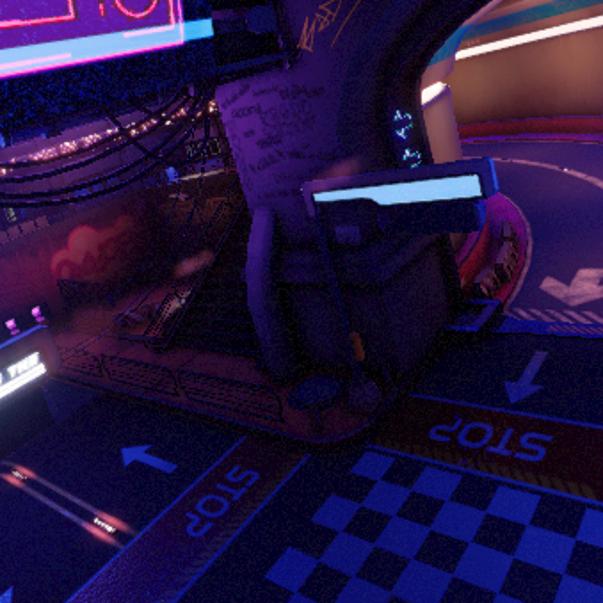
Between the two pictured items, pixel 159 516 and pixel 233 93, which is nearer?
pixel 159 516

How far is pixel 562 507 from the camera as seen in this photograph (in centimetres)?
1353

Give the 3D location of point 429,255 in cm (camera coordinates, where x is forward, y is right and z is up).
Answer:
(2052, 444, 178)

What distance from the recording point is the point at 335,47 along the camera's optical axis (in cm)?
1554

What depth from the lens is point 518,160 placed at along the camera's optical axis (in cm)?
4283

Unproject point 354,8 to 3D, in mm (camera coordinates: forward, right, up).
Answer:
(14675, 1435, 8007)

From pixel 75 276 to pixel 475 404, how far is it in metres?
26.3

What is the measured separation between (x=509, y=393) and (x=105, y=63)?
46.4ft

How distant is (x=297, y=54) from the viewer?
53.3ft

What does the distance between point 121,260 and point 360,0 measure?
27.1 metres

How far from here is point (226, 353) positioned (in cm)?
2448

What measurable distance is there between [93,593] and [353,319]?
1056 centimetres

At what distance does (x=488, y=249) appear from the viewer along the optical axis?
91.1 ft

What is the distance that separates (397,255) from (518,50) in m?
38.9

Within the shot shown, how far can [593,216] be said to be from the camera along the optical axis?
2874 cm

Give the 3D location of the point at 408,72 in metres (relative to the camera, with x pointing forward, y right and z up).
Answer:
(19.15, 3.65, 8.01)

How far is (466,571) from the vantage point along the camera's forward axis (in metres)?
12.7

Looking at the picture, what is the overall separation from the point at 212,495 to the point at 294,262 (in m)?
7.84

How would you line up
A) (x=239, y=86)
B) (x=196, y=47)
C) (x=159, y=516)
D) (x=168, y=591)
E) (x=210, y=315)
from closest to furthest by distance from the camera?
(x=196, y=47) < (x=168, y=591) < (x=159, y=516) < (x=239, y=86) < (x=210, y=315)

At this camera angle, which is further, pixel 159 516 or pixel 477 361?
pixel 477 361

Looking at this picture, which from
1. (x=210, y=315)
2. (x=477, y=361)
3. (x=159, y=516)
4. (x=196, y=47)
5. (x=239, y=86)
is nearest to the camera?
(x=196, y=47)

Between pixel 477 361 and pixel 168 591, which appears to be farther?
pixel 477 361

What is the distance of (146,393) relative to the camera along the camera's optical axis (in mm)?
23007
